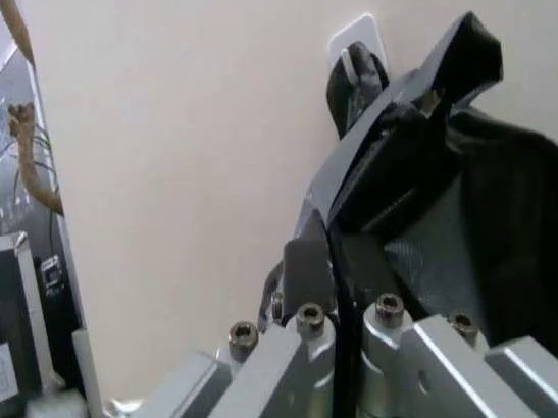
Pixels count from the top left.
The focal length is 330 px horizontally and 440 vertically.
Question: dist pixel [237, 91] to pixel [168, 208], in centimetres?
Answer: 17.4 cm

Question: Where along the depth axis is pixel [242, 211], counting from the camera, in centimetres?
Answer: 41.8 cm

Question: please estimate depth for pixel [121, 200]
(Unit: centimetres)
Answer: 55.3 cm

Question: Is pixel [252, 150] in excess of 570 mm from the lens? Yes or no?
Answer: no

